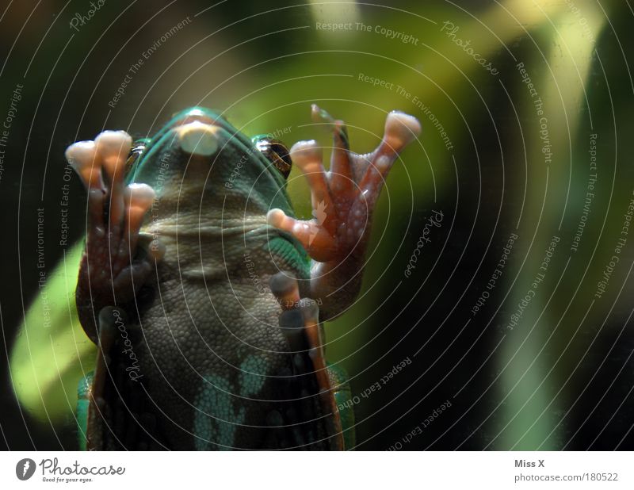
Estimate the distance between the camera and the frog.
14.7 centimeters
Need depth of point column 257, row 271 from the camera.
14.9 centimeters
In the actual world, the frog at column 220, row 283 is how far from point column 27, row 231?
3.3 centimeters
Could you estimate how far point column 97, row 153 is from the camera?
14.2 centimeters
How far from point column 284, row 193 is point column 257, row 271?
1.3 centimeters
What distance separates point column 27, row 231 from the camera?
15.4 centimeters
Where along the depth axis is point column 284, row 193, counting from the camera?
15.0 centimeters
